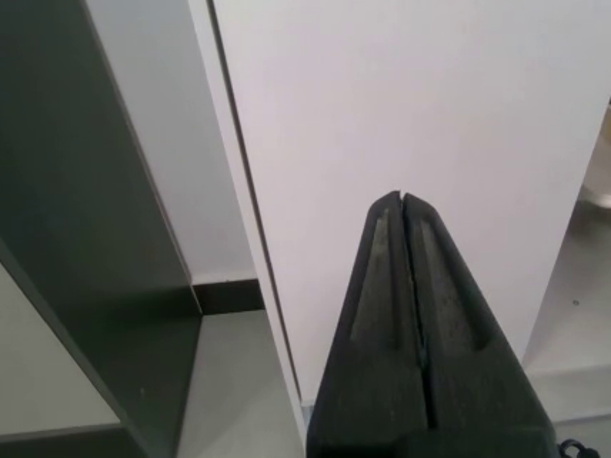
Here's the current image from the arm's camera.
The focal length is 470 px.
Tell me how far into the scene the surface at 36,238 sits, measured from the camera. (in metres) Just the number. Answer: 0.389
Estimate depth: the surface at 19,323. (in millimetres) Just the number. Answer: 405
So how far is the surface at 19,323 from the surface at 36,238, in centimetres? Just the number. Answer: 7.3
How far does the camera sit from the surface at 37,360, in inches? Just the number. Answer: 17.2
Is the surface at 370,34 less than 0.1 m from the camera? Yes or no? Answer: no
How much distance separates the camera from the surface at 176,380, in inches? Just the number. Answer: 25.3
